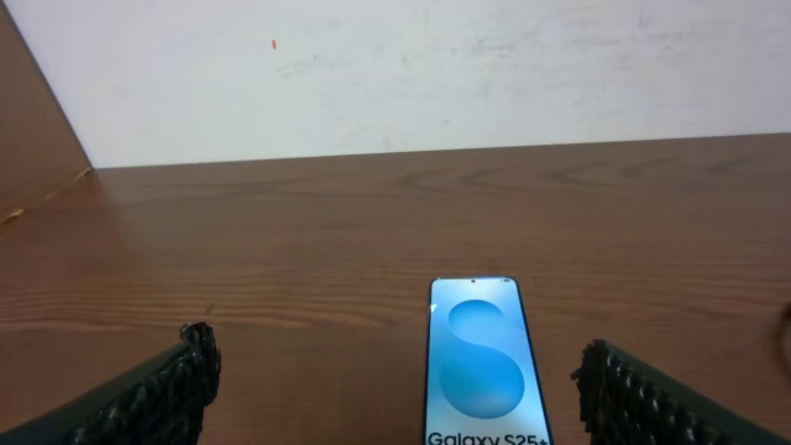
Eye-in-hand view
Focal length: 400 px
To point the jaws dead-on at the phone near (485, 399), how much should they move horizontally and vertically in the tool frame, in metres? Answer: right 0.055 m and down 0.139 m
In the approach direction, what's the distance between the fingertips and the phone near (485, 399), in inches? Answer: 4.2 in
